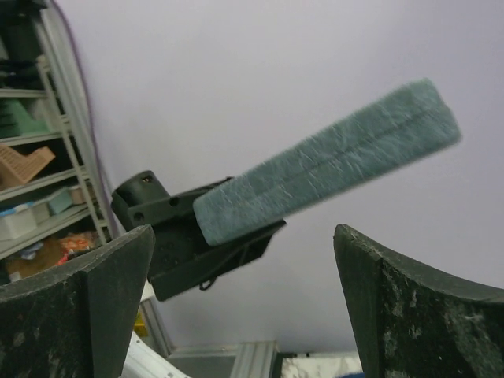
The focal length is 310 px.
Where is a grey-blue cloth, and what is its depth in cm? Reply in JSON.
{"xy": [408, 125], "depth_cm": 13.6}
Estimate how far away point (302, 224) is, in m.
0.657
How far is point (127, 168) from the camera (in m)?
0.694
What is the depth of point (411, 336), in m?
0.075
